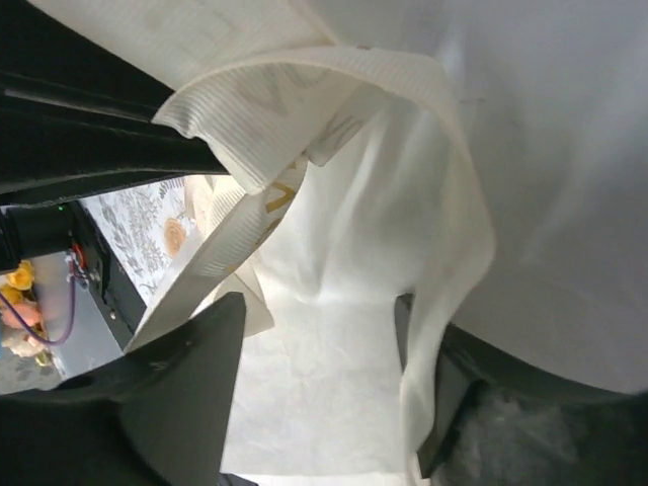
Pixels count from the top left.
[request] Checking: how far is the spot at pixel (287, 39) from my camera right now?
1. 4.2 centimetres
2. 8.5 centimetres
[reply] 2
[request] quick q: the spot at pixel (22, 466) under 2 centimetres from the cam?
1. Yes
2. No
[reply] 2
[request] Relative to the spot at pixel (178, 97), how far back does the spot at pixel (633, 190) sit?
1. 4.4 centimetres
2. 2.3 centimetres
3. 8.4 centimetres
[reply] 1
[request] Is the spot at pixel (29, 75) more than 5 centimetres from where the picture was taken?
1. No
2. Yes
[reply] 2
